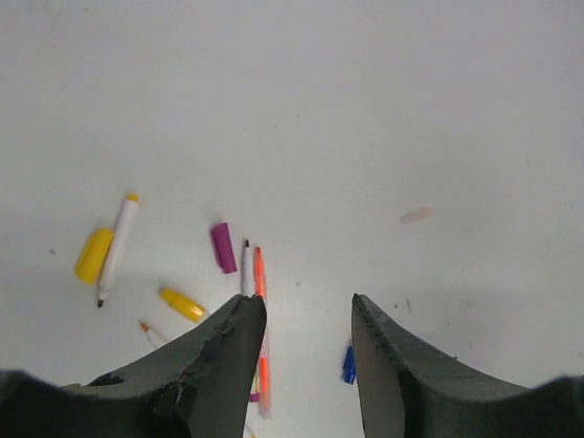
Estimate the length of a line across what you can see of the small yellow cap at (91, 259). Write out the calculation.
Physical span ~ 4.1 cm
Endpoints: (83, 280), (104, 228)
Span in pixels = sqrt((104 - 83)**2 + (280 - 228)**2) = 56 px
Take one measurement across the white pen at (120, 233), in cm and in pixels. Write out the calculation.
Physical span ~ 8.7 cm
Endpoints: (97, 305), (134, 194)
Span in pixels = sqrt((134 - 97)**2 + (305 - 194)**2) = 117 px
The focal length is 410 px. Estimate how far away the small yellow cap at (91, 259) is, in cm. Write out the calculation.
Depth = focal length * physical span / span in pixels = 410 * 4.1 / 56 = 30.0 cm
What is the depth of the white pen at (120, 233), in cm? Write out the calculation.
Depth = focal length * physical span / span in pixels = 410 * 8.7 / 117 = 30.5 cm
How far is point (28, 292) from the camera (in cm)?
28.2
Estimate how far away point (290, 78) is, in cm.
38.3
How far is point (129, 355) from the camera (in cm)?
30.6
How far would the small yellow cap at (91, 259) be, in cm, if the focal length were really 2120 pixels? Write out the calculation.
Depth = focal length * physical span / span in pixels = 2120 * 4.1 / 56 = 155.2 cm
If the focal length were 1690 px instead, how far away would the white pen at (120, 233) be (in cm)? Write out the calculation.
Depth = focal length * physical span / span in pixels = 1690 * 8.7 / 117 = 125.7 cm
